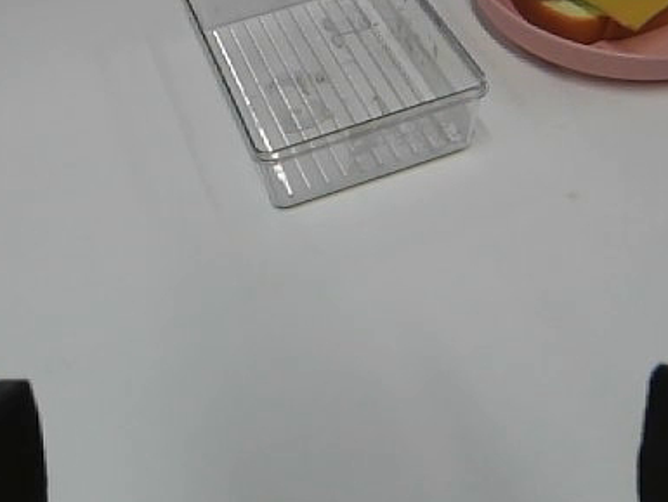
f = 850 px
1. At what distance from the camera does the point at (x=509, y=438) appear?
Estimated at 0.38 metres.
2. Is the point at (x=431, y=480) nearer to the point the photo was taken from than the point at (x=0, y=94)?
Yep.
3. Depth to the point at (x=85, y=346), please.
0.42 metres.
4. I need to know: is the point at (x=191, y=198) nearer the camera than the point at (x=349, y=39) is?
Yep.
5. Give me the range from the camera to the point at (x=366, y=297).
Its depth is about 0.43 metres.
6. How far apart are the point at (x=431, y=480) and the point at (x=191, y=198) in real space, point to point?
About 0.21 metres.
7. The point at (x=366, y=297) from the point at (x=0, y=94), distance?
Roughly 0.28 metres.
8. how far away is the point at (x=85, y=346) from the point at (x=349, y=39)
It's about 0.26 metres.
